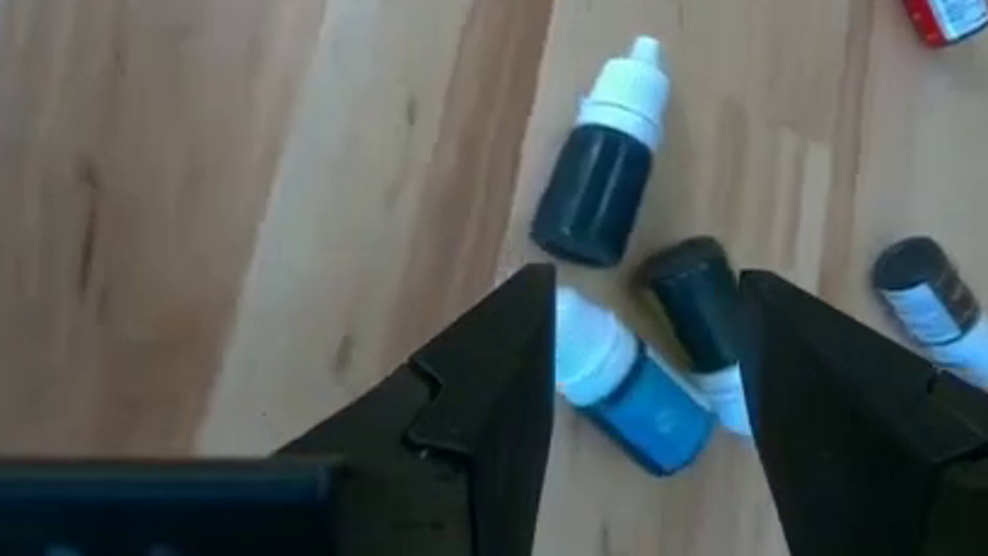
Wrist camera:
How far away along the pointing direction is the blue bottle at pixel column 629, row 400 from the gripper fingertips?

1.1 in

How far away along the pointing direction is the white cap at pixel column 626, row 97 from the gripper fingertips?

2.2 in

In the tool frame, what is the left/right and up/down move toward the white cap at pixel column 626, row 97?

left: 0.1 in / up: 0.6 in

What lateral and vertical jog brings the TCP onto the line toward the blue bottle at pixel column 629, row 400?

left: 0.1 in / down: 1.4 in

